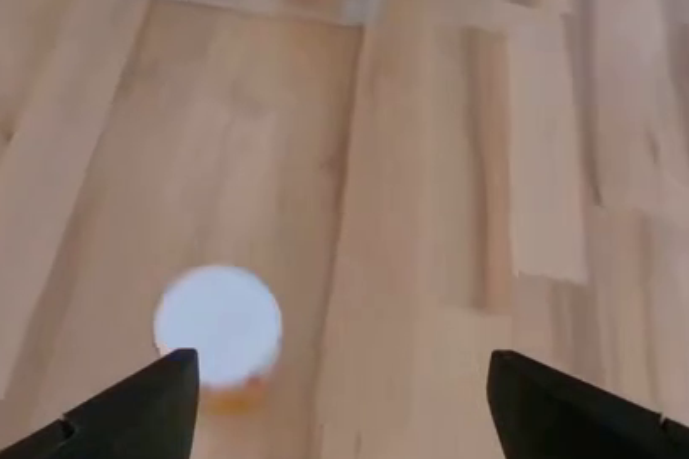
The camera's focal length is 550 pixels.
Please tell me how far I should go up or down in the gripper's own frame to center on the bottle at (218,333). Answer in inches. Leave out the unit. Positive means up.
-1.2
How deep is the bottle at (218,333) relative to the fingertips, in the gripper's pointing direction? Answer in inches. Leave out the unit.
3.1
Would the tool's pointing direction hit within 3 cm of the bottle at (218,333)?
No.
